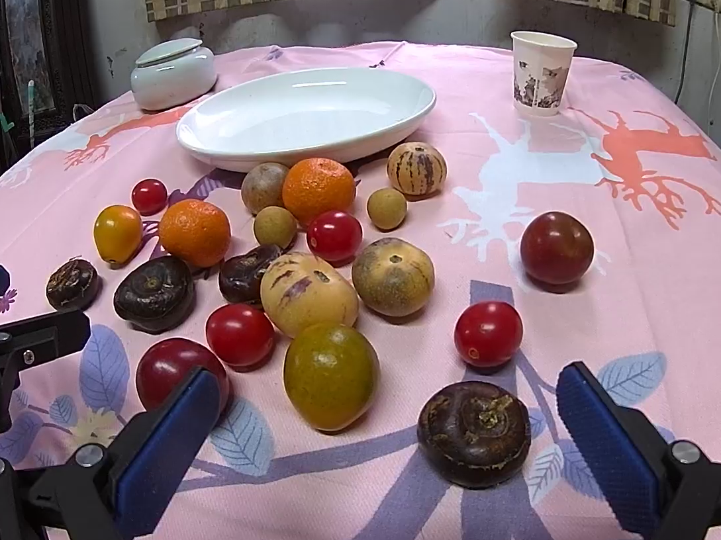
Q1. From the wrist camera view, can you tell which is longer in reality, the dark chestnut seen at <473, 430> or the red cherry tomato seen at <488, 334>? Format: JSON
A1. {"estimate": "dark chestnut"}

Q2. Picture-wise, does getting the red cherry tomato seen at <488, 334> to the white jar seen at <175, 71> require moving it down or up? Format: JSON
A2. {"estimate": "up"}

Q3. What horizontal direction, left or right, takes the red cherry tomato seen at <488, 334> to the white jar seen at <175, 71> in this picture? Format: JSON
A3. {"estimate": "left"}

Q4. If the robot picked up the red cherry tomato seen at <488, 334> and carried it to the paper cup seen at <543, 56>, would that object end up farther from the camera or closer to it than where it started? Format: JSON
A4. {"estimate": "farther"}

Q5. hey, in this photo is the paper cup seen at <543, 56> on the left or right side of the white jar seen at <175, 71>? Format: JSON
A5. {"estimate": "right"}

